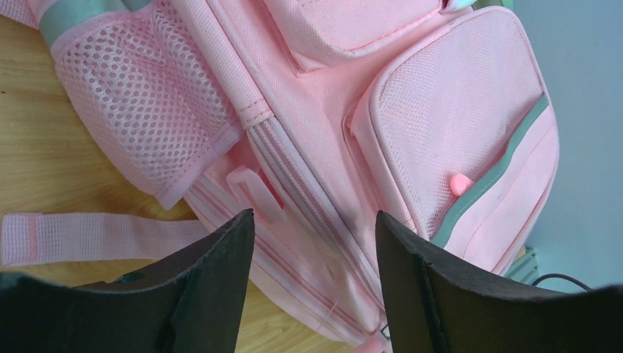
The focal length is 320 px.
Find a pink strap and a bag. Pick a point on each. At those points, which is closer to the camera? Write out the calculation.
Pink strap: pixel (70, 237), depth ≈ 16.9 cm
Bag: pixel (314, 112), depth ≈ 14.5 cm
Depths: 14.5 < 16.9
Closer: bag
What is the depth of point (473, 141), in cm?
20.0
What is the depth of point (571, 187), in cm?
67.6
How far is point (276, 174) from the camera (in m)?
0.143
